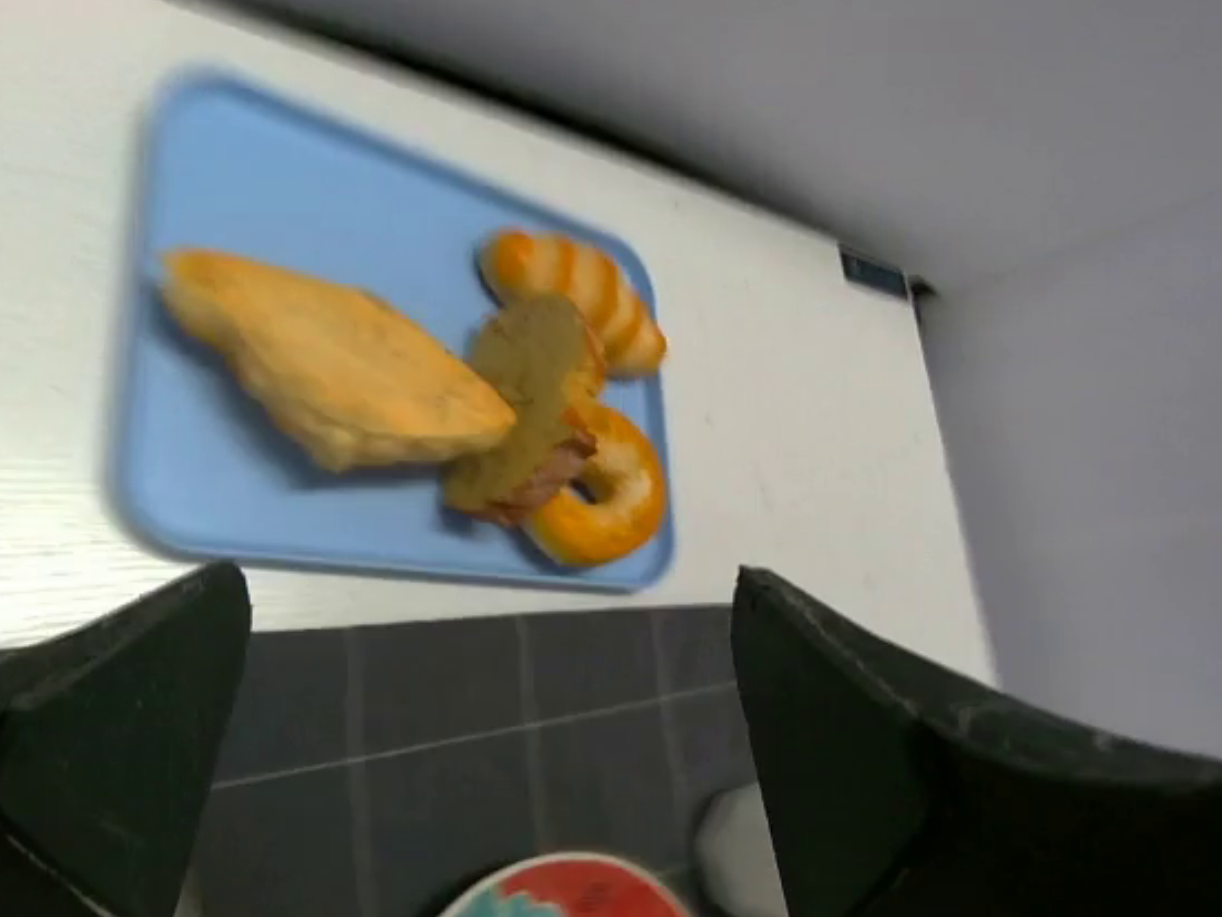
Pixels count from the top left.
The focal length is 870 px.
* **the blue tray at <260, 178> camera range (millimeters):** 357
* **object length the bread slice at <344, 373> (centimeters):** 11.6
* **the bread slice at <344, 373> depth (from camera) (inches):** 12.4
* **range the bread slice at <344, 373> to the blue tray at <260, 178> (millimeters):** 105
